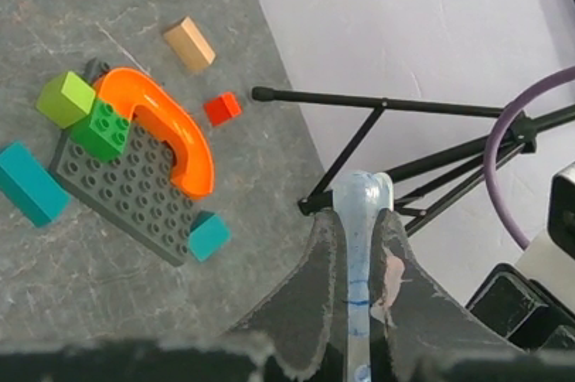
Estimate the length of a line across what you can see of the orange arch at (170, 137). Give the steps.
True size ~ 12.6 cm
Endpoints: (112, 69), (213, 186)
Size in the image = sqrt((213 - 112)**2 + (186 - 69)**2) = 155 px
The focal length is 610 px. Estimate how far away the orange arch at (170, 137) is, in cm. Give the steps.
Distance = focal length * true size / size in the image = 610 * 12.6 / 155 = 49.6 cm
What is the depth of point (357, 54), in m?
0.912
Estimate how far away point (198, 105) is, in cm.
62.1
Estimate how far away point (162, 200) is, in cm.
48.2
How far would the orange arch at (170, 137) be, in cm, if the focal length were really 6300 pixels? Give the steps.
Distance = focal length * true size / size in the image = 6300 * 12.6 / 155 = 512.1 cm
